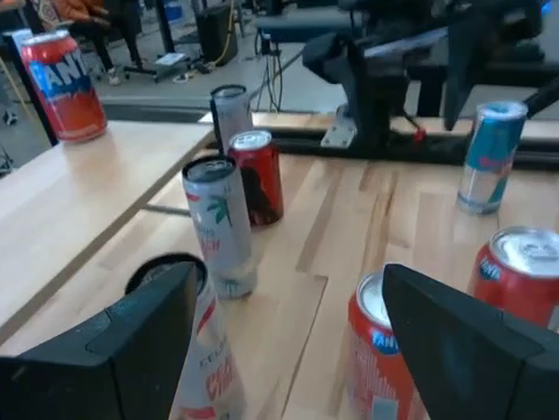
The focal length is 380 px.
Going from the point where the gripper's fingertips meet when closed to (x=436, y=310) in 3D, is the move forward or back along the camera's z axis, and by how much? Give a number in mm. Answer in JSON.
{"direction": "back", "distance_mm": 28}

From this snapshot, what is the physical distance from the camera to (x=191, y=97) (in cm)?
352.9

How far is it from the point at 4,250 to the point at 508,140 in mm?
526

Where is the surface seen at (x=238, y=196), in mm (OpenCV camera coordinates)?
(-40, -13, 363)

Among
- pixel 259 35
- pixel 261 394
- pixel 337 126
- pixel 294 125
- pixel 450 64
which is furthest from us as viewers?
pixel 259 35

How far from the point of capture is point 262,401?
0.328 metres

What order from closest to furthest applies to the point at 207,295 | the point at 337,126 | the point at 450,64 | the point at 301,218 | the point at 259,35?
the point at 207,295, the point at 450,64, the point at 301,218, the point at 337,126, the point at 259,35

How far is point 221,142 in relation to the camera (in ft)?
1.578

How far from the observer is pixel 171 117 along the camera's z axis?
316.2cm

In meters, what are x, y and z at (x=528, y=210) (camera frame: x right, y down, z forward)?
(0.324, 0.001, 0.511)

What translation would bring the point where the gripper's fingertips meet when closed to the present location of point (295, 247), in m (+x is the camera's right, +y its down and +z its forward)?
(0.016, 0.029, 0.378)

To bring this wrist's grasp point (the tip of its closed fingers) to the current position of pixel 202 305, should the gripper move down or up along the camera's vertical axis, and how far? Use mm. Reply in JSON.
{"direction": "down", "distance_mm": 39}

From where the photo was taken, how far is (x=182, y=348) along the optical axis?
91 millimetres

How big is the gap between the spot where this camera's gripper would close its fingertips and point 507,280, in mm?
228

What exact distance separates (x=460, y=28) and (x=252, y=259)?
28.3 cm

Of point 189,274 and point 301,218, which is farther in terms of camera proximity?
point 301,218

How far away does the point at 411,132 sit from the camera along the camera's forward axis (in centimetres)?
69.0

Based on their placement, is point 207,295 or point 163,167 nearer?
point 207,295

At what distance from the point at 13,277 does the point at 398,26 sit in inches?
14.49

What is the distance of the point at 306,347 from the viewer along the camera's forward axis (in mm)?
369

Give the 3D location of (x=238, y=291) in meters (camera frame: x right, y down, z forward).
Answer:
(-0.047, 0.091, 0.420)

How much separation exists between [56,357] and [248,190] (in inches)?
17.11

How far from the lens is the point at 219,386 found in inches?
10.80

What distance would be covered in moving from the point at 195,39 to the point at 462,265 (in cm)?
505.3

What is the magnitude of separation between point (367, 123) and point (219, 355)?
0.781 ft

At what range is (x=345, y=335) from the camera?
1.234 feet

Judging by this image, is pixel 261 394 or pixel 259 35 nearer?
pixel 261 394
